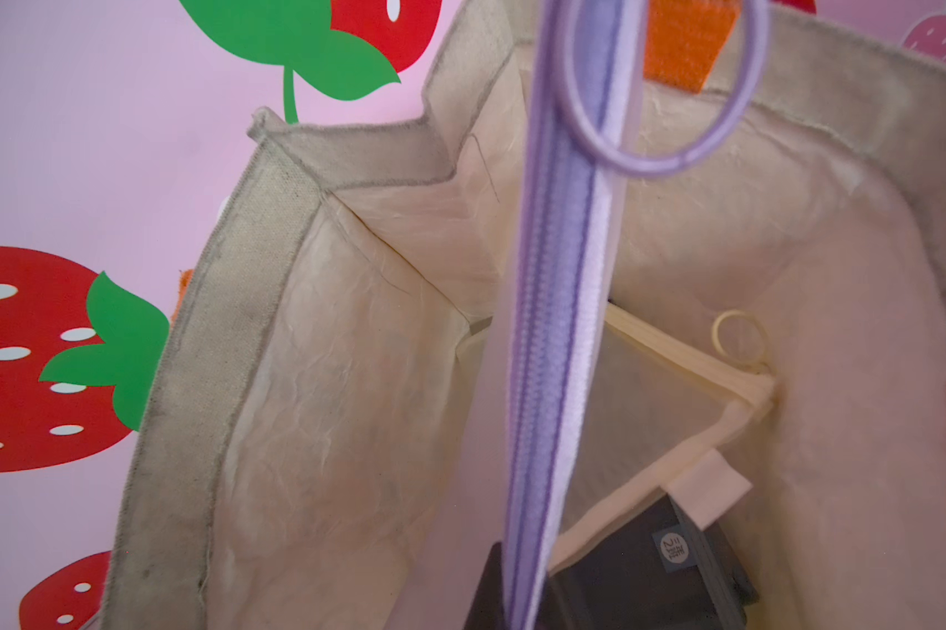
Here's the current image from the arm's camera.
**Question:** Side offset from my fingertips to the canvas bag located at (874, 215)? Reply in plain English.
**Answer:** About 10.5 centimeters right.

**Question:** How much should the hand move up or down, in its own frame, to line up with the canvas bag? Reply in plain English.
**Answer:** Shift 7.0 centimeters up to line up.

**Question:** Would a 4 centimeters advance of the TCP along its approach vector fall short of the canvas bag? Write 1 for yes and 0 for no.
**Answer:** 1

